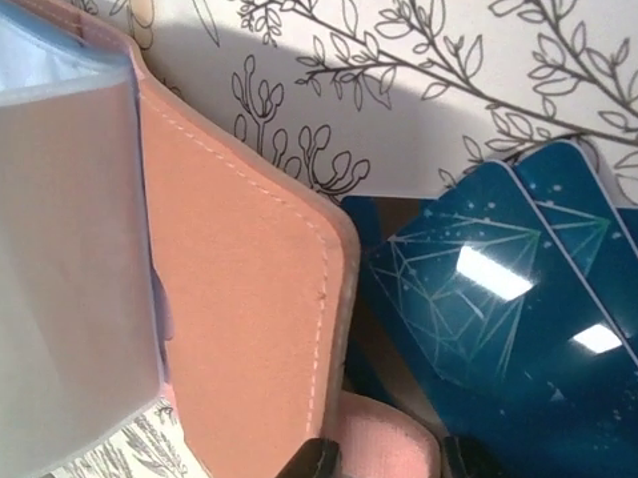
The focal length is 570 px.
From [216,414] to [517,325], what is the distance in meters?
0.07

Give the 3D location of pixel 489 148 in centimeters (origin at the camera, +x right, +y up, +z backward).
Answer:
(2.2, 1.2, -7.3)

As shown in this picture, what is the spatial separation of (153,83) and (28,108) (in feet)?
0.07

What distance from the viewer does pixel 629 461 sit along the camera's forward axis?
6.9 centimetres

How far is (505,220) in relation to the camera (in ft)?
0.24

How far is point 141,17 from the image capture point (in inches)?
4.86

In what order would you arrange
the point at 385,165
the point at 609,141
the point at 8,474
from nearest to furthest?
1. the point at 609,141
2. the point at 385,165
3. the point at 8,474

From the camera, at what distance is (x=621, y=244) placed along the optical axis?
6.3 centimetres

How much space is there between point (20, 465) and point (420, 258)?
0.10 m

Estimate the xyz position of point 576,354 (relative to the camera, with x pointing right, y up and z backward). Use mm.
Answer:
(34, -15, -71)

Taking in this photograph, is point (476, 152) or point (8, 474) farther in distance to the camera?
point (8, 474)

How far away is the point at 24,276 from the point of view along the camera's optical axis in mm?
113

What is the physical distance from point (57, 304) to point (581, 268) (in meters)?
0.10

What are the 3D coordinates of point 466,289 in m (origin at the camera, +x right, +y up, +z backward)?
(0.022, -0.007, -0.082)

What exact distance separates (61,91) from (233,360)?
0.06 m

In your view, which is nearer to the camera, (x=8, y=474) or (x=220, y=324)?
(x=220, y=324)

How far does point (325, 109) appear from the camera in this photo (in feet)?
0.30

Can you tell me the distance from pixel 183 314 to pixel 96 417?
0.126ft

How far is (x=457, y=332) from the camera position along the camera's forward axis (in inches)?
3.37

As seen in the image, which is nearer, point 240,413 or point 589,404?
point 589,404

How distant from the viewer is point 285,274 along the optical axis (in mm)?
88

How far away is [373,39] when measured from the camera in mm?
81

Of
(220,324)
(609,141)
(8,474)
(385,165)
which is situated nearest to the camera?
(609,141)
